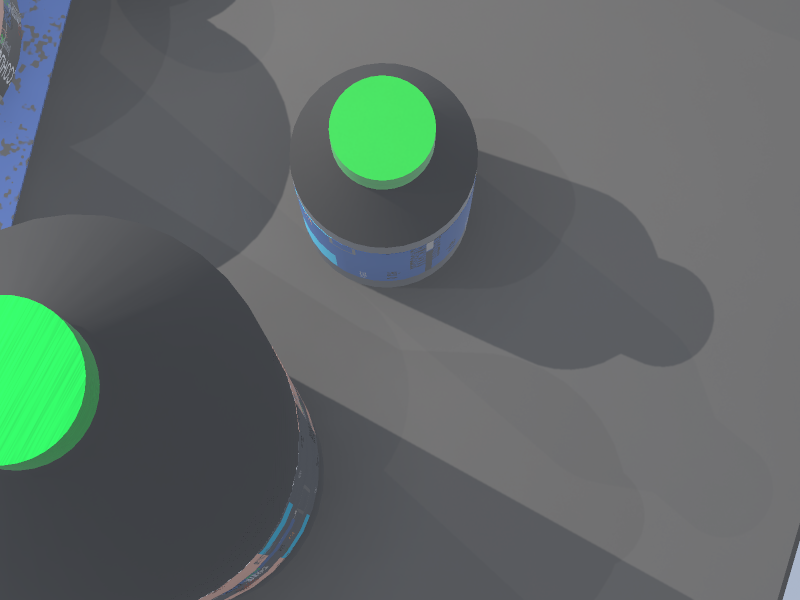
The camera sees pixel (456, 162) at a depth of 0.575 metres.
Between the bottle at (384, 173) and pixel (152, 362), the more distant from the lens is the bottle at (384, 173).
Comparing pixel (620, 299) and pixel (70, 323), the smaller distance from the camera belongs to pixel (70, 323).
